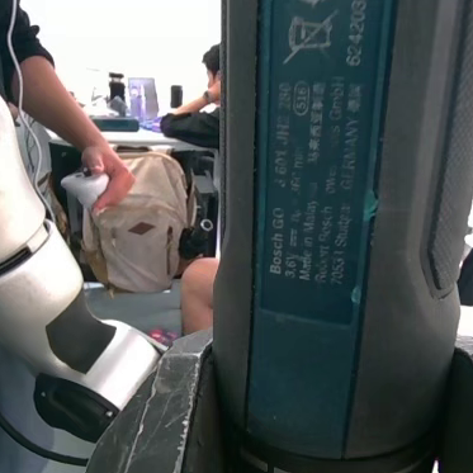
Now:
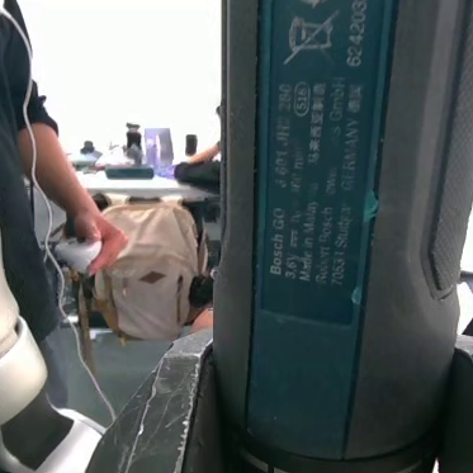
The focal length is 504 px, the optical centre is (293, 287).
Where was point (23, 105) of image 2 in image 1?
[7, 37]
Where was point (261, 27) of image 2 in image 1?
on the gripper
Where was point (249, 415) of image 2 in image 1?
on the gripper
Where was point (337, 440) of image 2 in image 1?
on the gripper
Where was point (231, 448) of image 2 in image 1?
on the gripper
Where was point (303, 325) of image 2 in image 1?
on the gripper
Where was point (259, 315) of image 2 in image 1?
on the gripper
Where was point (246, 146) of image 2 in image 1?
on the gripper
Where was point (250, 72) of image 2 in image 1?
on the gripper
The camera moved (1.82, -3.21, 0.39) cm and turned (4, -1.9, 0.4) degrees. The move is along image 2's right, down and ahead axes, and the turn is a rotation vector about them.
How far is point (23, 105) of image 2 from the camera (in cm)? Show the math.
Match in image 1: (7, 37)
Lens distortion: too large to triangulate
Depth: about 79.0 cm
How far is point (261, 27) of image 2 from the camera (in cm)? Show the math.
Match in image 1: it moves with the camera, so can't triangulate
Depth: about 5.8 cm
